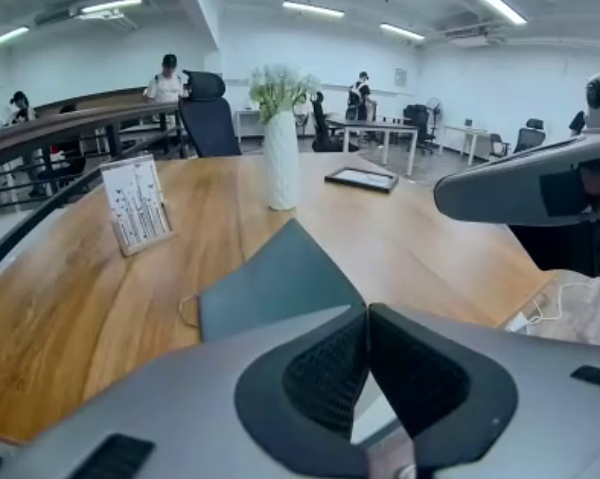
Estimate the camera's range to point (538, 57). approx. 2052mm
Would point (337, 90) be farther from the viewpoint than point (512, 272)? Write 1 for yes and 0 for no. 1
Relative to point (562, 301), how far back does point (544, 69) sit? approx. 1134mm
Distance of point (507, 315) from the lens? approx. 219mm
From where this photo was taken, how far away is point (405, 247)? approx. 374mm
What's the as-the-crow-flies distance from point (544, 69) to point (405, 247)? approx. 5788mm
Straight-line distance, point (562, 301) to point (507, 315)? approx. 1614mm
